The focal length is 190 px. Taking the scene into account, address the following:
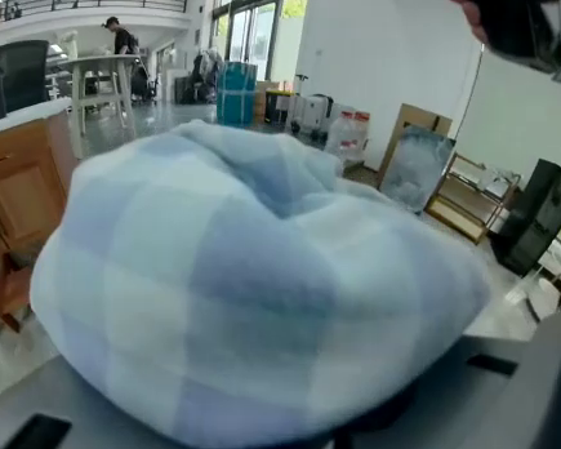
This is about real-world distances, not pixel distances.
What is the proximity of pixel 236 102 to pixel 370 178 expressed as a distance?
223.7 cm

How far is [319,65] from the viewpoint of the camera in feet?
7.733

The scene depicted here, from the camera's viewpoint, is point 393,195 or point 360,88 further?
point 360,88

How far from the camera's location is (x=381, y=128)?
7.351 ft

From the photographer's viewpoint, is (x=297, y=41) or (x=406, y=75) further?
(x=297, y=41)

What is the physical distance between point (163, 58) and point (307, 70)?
6.273m

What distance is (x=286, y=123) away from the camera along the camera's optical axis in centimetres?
292.7

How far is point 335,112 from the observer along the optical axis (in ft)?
7.145

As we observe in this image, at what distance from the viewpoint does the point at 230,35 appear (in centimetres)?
359.7

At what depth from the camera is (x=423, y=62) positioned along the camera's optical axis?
152.2 centimetres

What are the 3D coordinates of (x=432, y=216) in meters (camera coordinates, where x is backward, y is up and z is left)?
(-1.769, 0.065, -1.614)

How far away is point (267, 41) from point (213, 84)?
78.87 inches

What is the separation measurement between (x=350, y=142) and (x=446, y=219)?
4.346 feet

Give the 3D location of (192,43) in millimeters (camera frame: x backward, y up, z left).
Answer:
(-4121, 5382, 2635)

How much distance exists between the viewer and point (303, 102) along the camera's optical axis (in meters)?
2.258

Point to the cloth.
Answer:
[253, 292]

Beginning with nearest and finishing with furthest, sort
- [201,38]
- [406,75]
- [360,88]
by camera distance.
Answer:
[406,75]
[360,88]
[201,38]

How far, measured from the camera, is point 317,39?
2163 millimetres
